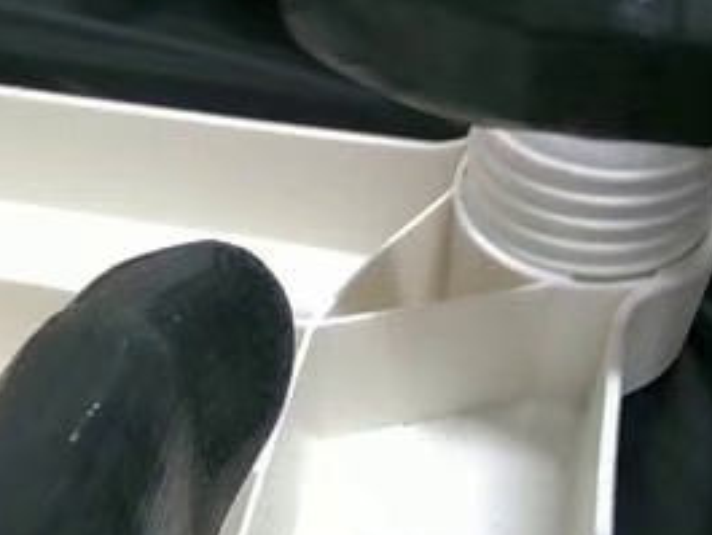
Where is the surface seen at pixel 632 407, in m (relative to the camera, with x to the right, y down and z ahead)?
(0.056, 0.028, 0.216)

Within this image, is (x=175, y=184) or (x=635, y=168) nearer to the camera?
(x=635, y=168)

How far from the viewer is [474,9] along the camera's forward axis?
0.128 metres

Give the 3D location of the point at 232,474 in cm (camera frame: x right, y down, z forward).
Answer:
(-1.0, 1.7, 9.2)

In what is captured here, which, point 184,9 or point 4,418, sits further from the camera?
point 184,9

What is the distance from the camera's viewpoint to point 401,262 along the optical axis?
0.683ft

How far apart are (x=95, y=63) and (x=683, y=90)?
0.660ft

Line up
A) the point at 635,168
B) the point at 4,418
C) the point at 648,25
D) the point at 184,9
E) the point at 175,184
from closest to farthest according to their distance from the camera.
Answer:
1. the point at 4,418
2. the point at 648,25
3. the point at 635,168
4. the point at 175,184
5. the point at 184,9

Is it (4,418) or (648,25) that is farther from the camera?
(648,25)

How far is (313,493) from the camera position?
20.1 cm

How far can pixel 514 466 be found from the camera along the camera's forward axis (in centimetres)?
20.3

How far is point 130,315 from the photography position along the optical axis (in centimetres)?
8.0

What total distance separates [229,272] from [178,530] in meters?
0.027

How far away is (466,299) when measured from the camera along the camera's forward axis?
19.6cm

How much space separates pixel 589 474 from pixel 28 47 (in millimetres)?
196

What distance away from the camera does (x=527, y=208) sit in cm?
18.7

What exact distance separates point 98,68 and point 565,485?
0.554 ft

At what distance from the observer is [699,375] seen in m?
0.222

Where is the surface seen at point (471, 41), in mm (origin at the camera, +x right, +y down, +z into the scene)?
(14, -27, 130)

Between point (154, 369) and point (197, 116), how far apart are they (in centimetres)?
17.1

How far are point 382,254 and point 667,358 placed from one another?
61mm

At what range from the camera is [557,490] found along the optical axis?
7.84 inches

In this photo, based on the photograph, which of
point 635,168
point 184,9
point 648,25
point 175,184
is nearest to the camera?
point 648,25
